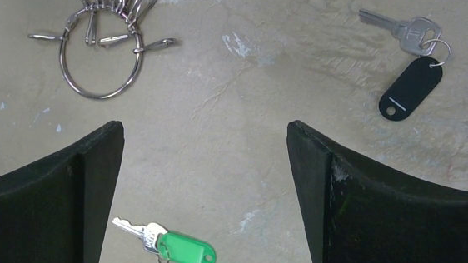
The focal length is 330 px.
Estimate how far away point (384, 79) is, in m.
0.23
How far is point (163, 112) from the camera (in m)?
0.27
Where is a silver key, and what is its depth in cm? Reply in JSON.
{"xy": [411, 32], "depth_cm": 22.0}
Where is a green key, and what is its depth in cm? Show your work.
Pixel: (183, 250)
Edges: (156, 242), (216, 258)
Size in pixels = √((216 − 156)² + (258 − 242)²) = 62 px
True size ≈ 5.1 cm
Depth = focal length × true size ÷ size in pixels = 330 × 5.1 ÷ 62 = 27.1 cm
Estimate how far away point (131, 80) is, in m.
0.28
